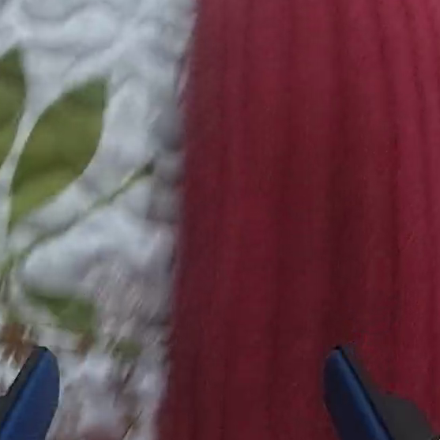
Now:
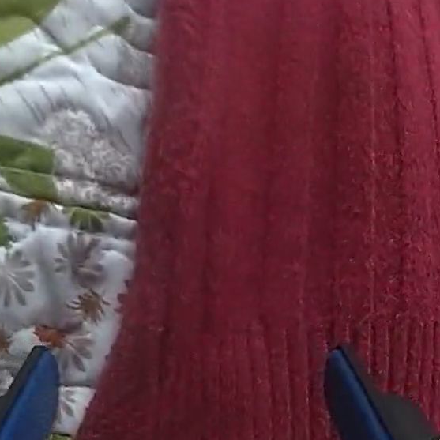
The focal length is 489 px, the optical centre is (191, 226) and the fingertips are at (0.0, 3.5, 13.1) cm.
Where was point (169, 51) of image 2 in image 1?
[193, 189]
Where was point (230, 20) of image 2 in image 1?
[247, 158]
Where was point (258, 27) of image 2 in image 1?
[274, 160]
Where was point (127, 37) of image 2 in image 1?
[156, 176]
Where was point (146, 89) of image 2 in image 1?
[173, 225]
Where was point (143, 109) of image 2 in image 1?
[171, 247]
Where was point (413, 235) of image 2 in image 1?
[409, 344]
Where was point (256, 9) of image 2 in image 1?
[271, 142]
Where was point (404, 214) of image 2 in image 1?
[401, 325]
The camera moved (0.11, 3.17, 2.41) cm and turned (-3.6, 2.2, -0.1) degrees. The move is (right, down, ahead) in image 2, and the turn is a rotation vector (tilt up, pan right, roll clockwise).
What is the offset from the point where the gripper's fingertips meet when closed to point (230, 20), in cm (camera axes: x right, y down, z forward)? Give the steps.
In image 1: (247, 158)
Lens distortion: too large to triangulate
Estimated depth ≈ 14.5 cm
Right of the camera ≈ 1.2 cm
Down from the camera ≈ -6.5 cm
Offset = (right, down, depth) - fingertips = (1.2, -6.5, 14.5) - (0.0, 3.5, 13.1) = (1.2, -10.0, 1.4) cm
Between the fingers? no
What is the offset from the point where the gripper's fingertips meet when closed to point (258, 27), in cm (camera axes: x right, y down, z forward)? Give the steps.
In image 1: (274, 160)
Lens distortion: too large to triangulate
Estimated depth ≈ 14.9 cm
Right of the camera ≈ 2.2 cm
Down from the camera ≈ -6.5 cm
Offset = (right, down, depth) - fingertips = (2.2, -6.5, 14.9) - (0.0, 3.5, 13.1) = (2.2, -10.0, 1.8) cm
Between the fingers? no
